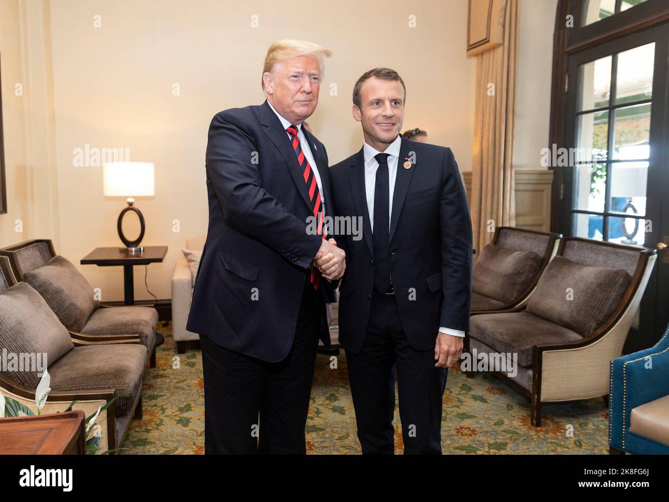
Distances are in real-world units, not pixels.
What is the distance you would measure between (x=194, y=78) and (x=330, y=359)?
313 centimetres

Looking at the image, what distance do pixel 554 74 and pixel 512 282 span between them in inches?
97.8

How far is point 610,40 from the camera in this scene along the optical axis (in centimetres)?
442

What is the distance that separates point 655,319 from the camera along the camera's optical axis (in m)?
3.94

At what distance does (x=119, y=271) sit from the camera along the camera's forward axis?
535 centimetres

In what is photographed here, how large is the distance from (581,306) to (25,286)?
2994 mm

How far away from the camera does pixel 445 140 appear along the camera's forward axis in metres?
5.98

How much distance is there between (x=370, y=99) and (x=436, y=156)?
29cm

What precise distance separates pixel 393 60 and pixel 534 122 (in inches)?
62.9

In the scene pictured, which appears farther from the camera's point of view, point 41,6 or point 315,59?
point 41,6

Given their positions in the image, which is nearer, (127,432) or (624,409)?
(624,409)

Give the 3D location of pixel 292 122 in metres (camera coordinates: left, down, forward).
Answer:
(0.13, -0.39, 1.66)

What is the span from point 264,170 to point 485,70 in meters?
4.62

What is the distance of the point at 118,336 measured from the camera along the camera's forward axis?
10.2ft

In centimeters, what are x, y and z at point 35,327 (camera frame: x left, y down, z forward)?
(136, 35, 247)

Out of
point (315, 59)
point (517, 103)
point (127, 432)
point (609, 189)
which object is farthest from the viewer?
point (517, 103)

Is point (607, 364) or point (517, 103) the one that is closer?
point (607, 364)

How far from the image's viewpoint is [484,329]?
11.4 ft

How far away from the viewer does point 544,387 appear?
9.72 ft

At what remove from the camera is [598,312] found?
304cm

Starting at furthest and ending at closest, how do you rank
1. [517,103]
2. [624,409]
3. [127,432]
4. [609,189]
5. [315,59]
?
[517,103]
[609,189]
[127,432]
[624,409]
[315,59]

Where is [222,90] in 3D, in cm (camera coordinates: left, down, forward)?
(111, -160, 539)

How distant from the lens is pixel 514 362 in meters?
3.14
